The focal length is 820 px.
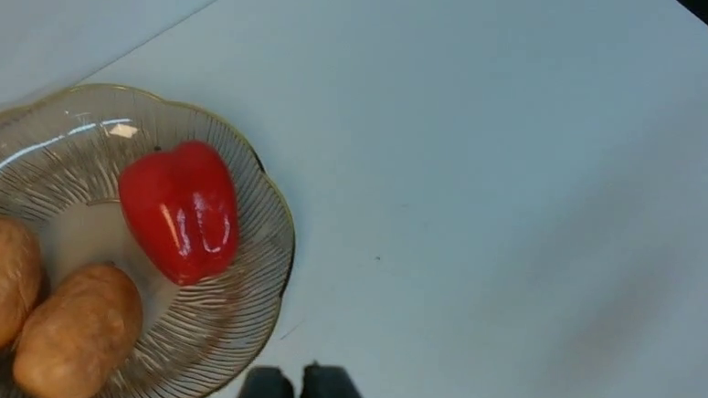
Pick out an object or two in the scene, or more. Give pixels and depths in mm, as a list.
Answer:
- plate (242, 320): 536 mm

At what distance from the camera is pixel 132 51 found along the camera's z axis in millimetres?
648

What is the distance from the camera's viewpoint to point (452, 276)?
24.07 inches

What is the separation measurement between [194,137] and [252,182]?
56 mm

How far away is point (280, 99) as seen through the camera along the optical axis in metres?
0.657

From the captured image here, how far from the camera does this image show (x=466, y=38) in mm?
732

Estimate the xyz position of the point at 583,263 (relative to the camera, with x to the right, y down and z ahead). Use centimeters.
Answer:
(17.2, 4.9, 64.1)

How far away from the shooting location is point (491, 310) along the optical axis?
60.4cm

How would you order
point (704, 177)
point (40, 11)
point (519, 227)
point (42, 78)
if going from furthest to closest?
point (704, 177), point (519, 227), point (42, 78), point (40, 11)

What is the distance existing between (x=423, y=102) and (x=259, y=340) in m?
0.262

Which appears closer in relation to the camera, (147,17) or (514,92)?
(147,17)

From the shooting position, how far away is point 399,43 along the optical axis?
71.3 cm

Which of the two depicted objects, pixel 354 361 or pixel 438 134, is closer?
pixel 354 361

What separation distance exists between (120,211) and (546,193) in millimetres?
330

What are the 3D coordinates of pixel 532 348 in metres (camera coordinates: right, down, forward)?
(0.125, 0.106, 0.596)

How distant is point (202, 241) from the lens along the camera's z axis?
0.511 meters

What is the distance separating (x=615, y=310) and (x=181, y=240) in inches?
12.88

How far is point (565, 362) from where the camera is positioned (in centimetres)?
59.6
